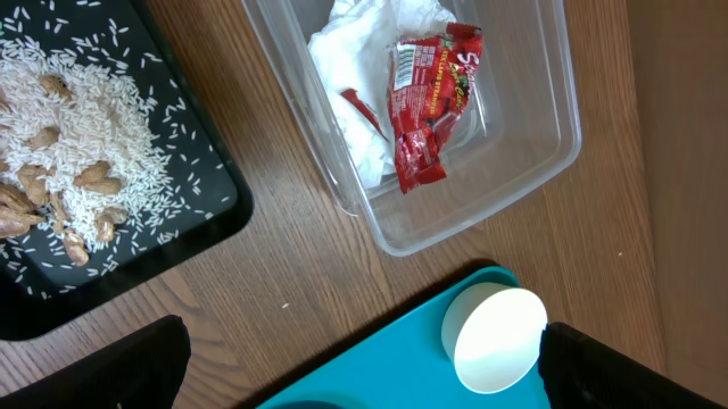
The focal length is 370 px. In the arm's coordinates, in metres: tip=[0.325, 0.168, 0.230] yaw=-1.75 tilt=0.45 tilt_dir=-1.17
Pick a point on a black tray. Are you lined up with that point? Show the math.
Black tray: pixel (72, 290)
Where the gripper would land: (259, 188)
Error right in the picture: about -0.141 m
Error up in the picture: about -0.070 m
Picture right, in the arm's axes = (cos(yaw), sin(yaw)) = (cos(-1.75), sin(-1.75)) = (-0.178, -0.984)
Picture up, in the arm's axes = (-sin(yaw), cos(yaw)) = (0.984, -0.178)
Move = error right * picture right + error up * picture up = -0.141 * (-0.178, -0.984) + (-0.070) * (0.984, -0.178) = (-0.044, 0.151) m
New position = tip + move = (0.325, 0.168) + (-0.044, 0.151) = (0.281, 0.319) m
Distance to move = sqrt((-0.044)^2 + 0.151^2) = 0.157 m
Lined up (within 0.02 m)? 0.157 >= 0.02, so no
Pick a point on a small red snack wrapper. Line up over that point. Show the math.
Small red snack wrapper: pixel (436, 61)
Where the gripper would land: (259, 188)
Error right in the picture: about 0.120 m
Error up in the picture: about 0.098 m
Picture right, in the arm's axes = (cos(yaw), sin(yaw)) = (cos(-1.75), sin(-1.75)) = (-0.178, -0.984)
Picture up, in the arm's axes = (-sin(yaw), cos(yaw)) = (0.984, -0.178)
Move = error right * picture right + error up * picture up = 0.120 * (-0.178, -0.984) + 0.098 * (0.984, -0.178) = (0.075, -0.136) m
New position = tip + move = (0.325, 0.168) + (0.075, -0.136) = (0.400, 0.032) m
Distance to move = sqrt(0.075^2 + (-0.136)^2) = 0.155 m
Lined up before the move (within 0.02 m)? 0.155 >= 0.02, so no
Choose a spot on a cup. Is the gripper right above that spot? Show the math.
Cup: pixel (494, 323)
Where the gripper would land: (259, 188)
Error right in the picture: about 0.221 m
Error up in the picture: about -0.146 m
Picture right, in the arm's axes = (cos(yaw), sin(yaw)) = (cos(-1.75), sin(-1.75)) = (-0.178, -0.984)
Picture up, in the arm's axes = (-sin(yaw), cos(yaw)) = (0.984, -0.178)
Move = error right * picture right + error up * picture up = 0.221 * (-0.178, -0.984) + (-0.146) * (0.984, -0.178) = (-0.183, -0.191) m
New position = tip + move = (0.325, 0.168) + (-0.183, -0.191) = (0.142, -0.023) m
Distance to move = sqrt((-0.183)^2 + (-0.191)^2) = 0.265 m
Lined up (within 0.02 m)? 0.265 >= 0.02, so no
